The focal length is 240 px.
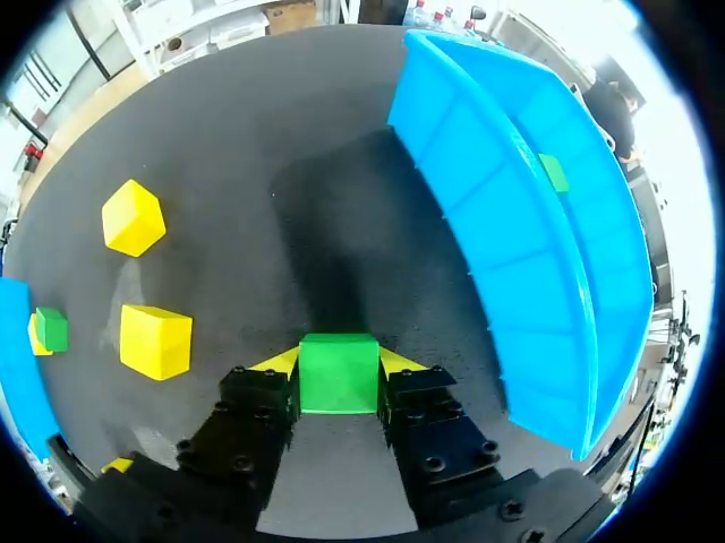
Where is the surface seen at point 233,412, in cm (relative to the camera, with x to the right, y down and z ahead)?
(-3.7, 4.9, 6.1)

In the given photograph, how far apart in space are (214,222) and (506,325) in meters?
0.160

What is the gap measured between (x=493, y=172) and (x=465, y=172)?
0.059ft

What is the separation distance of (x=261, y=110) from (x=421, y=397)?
0.185 metres

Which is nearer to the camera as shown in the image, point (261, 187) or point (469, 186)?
point (469, 186)

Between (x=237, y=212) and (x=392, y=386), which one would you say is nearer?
(x=392, y=386)

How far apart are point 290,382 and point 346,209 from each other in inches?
3.40

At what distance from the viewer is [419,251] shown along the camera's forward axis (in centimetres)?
12.2

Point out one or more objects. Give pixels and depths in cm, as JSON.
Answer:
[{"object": "held green cube", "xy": [338, 375], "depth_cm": 9.0}]

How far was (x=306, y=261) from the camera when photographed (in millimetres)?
115

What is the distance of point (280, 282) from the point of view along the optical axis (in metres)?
0.112

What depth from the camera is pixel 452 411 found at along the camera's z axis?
64 millimetres

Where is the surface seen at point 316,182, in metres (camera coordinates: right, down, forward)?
(-0.017, -0.044, 0.124)

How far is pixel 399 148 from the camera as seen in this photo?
0.134 meters

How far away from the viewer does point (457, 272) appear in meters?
0.121

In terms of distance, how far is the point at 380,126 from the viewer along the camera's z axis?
13.6 cm

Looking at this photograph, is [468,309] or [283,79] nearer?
[468,309]

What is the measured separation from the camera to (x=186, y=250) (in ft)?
0.361
